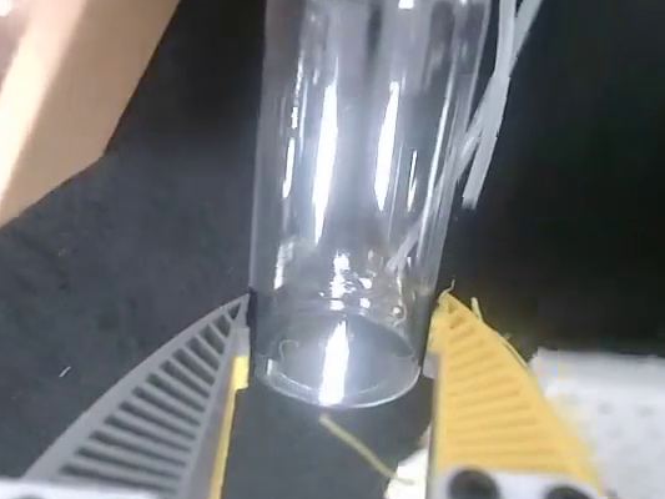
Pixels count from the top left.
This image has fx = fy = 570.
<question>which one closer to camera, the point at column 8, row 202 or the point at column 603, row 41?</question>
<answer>the point at column 8, row 202</answer>
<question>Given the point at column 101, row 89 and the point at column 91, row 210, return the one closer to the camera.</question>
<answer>the point at column 101, row 89</answer>
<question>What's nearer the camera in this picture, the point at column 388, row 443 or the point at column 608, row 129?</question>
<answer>the point at column 608, row 129</answer>
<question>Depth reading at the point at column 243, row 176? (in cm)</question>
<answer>15.3 cm</answer>
